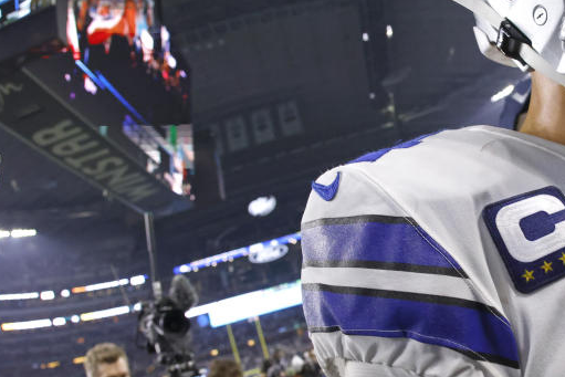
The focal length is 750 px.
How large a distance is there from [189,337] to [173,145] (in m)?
10.7

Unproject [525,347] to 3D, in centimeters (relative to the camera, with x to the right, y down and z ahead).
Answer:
(29, 19, 86)

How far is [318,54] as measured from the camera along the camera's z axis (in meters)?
24.3

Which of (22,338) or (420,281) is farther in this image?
(22,338)

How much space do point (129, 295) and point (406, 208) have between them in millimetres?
33978

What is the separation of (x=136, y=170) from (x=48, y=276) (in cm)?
2225

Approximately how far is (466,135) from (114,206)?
27.6m

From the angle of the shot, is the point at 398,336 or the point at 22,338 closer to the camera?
the point at 398,336

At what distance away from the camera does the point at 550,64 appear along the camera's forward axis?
1.09 metres

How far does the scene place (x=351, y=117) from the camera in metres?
28.4

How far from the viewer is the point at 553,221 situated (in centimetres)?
92

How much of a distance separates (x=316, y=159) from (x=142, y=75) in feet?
60.6

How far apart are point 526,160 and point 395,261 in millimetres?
276

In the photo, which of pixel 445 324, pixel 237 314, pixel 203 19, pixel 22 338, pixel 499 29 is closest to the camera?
pixel 445 324

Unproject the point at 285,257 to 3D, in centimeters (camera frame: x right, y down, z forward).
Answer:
(25, 298, 3312)

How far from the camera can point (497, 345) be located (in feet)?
2.73

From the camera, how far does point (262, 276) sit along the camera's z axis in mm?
33605

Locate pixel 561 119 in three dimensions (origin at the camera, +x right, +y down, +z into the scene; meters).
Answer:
(0.43, -0.11, 1.12)

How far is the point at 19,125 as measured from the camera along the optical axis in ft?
34.9

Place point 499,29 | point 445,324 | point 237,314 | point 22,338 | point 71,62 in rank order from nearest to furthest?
point 445,324, point 499,29, point 71,62, point 237,314, point 22,338

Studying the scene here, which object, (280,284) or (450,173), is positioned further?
(280,284)

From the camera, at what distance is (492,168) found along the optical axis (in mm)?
969

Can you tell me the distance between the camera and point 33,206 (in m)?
26.6
